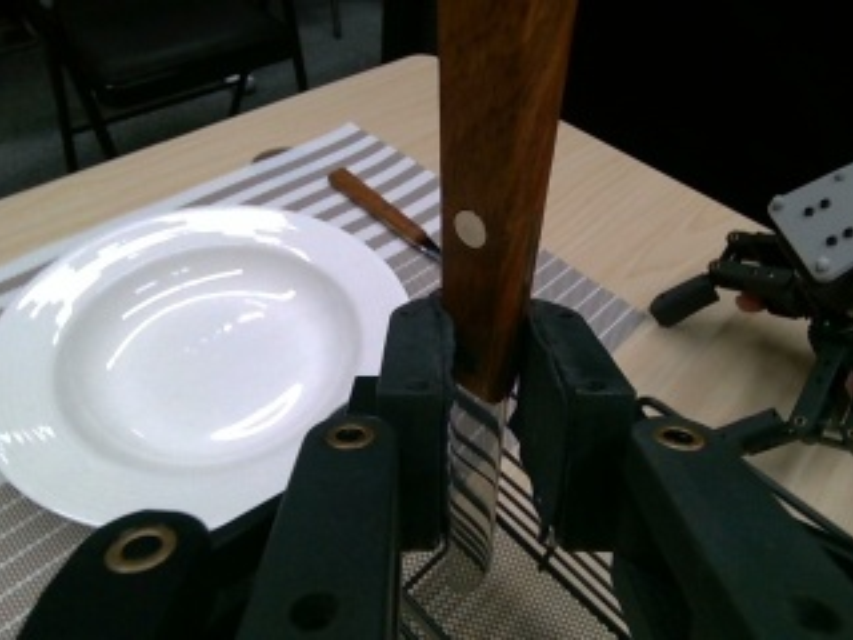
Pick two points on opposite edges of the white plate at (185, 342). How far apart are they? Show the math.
Actual size ~ 20.3 cm
Opposite edges: (53, 510), (294, 215)
Size in pixels = sqrt((294 - 53)**2 + (510 - 215)**2) = 381 px
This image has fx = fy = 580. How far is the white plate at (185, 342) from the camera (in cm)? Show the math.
Distance = focal length * actual size / size in pixels = 580 * 20.3 / 381 = 30.9 cm
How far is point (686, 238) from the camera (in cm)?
44.0
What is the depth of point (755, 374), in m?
0.357
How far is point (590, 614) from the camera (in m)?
0.255
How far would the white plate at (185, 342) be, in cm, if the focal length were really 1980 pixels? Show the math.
Distance = focal length * actual size / size in pixels = 1980 * 20.3 / 381 = 105.5 cm
